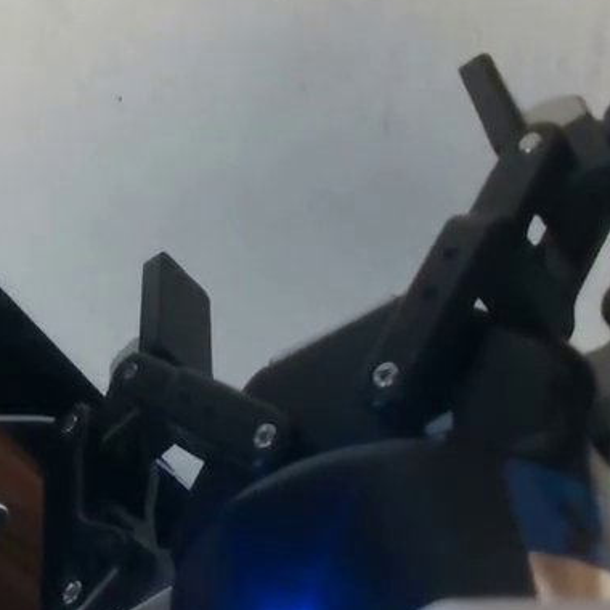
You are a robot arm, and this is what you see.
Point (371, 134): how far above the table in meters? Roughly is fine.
about 0.00 m
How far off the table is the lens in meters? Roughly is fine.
about 0.36 m
